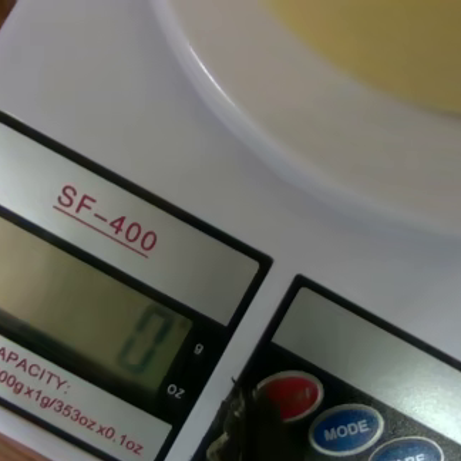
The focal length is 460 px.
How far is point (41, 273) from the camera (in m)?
0.097
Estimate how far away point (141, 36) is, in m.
0.094
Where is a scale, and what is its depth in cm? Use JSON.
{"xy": [120, 272], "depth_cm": 9.6}
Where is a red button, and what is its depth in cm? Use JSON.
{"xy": [293, 390], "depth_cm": 9.7}
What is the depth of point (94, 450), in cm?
9.9
